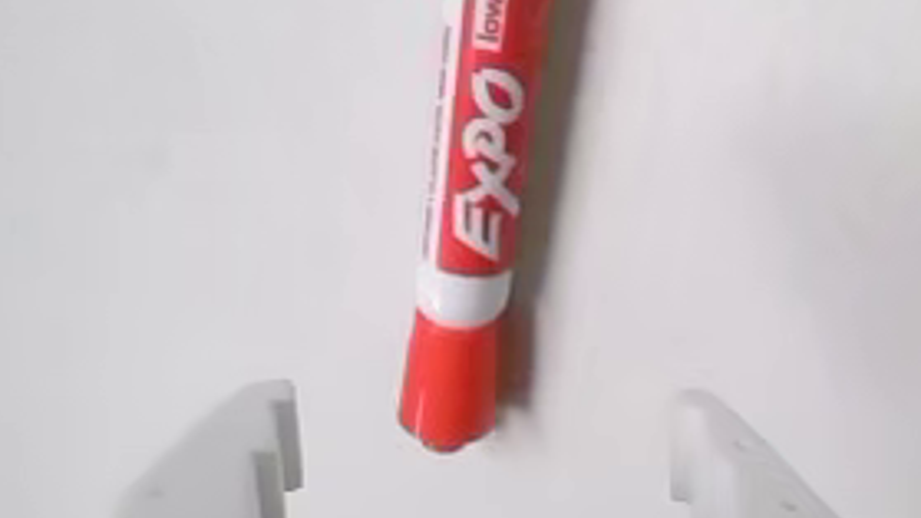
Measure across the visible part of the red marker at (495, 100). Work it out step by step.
Actual size: about 1.5 cm
Endpoints: (442, 92), (533, 106)
Size in pixels = sqrt((533 - 442)^2 + (106 - 92)^2) = 92 px
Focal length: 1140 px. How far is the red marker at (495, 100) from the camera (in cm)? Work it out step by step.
Depth = focal length * actual size / size in pixels = 1140 * 1.5 / 92 = 18.6 cm
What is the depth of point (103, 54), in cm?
23.4
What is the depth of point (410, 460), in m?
0.243
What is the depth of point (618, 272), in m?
0.207
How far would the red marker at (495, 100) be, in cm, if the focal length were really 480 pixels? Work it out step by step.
Depth = focal length * actual size / size in pixels = 480 * 1.5 / 92 = 7.8 cm
